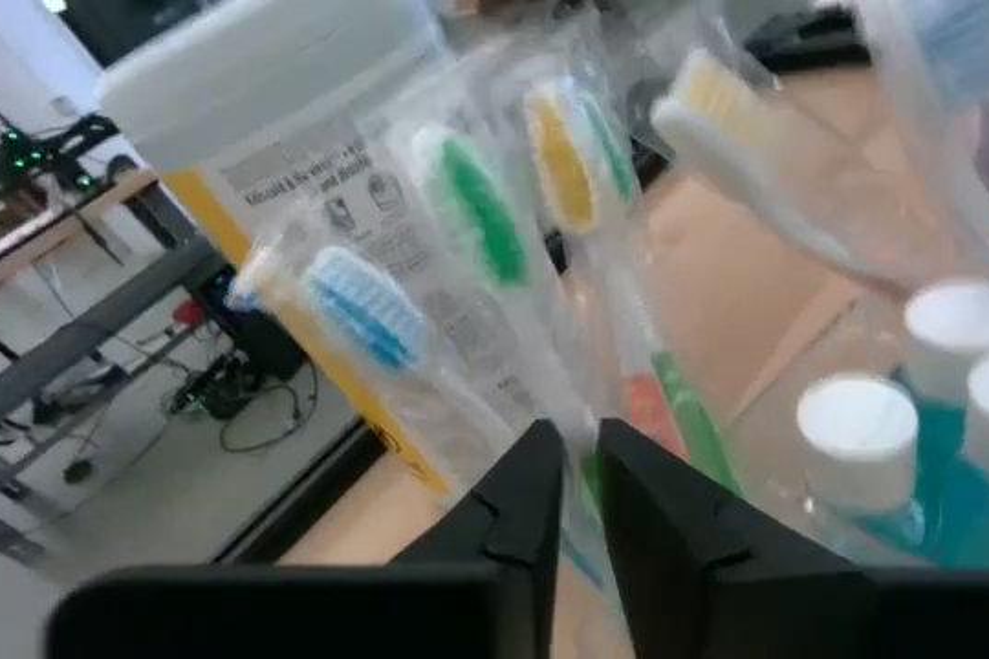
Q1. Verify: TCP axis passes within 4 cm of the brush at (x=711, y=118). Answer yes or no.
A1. no

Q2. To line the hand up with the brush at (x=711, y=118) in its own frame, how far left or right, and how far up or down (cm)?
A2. It's 2.5 cm right and 5.6 cm up.

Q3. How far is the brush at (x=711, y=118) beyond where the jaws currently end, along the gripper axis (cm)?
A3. Around 1.9 cm to go.

